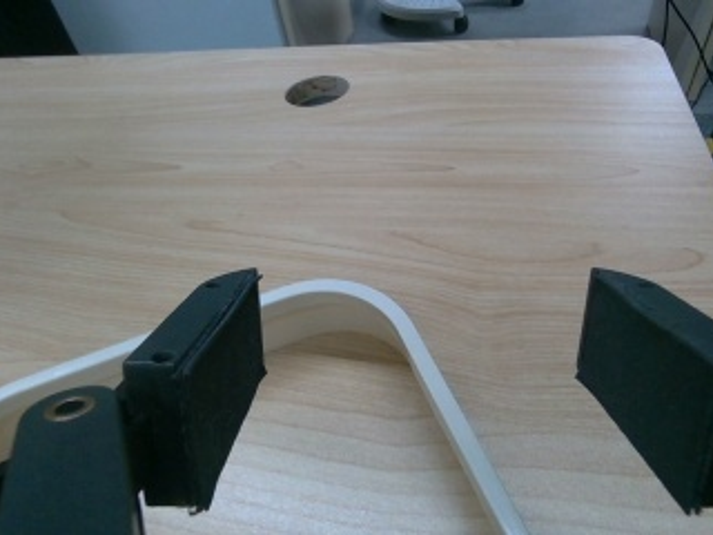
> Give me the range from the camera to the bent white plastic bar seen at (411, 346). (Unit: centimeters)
16.0
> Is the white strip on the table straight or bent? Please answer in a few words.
It is bent
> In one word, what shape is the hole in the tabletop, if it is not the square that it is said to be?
Round
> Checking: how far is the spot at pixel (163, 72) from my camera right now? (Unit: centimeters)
43.7
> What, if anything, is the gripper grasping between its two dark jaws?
Nothing is grasped
